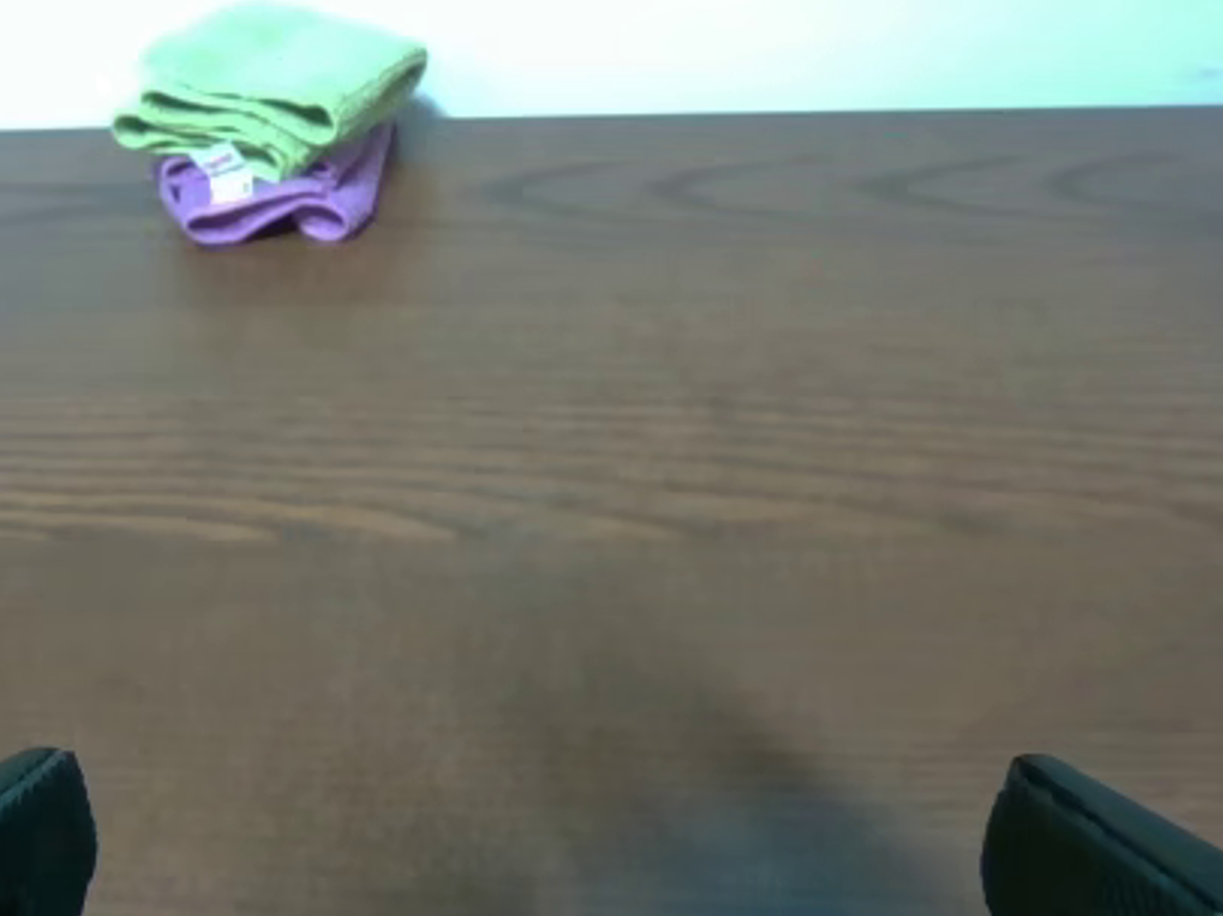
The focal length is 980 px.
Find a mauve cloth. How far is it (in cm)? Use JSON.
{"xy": [326, 199], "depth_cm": 46.2}
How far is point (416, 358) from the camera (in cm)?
40.3
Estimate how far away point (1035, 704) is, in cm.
27.0
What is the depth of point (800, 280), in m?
0.439
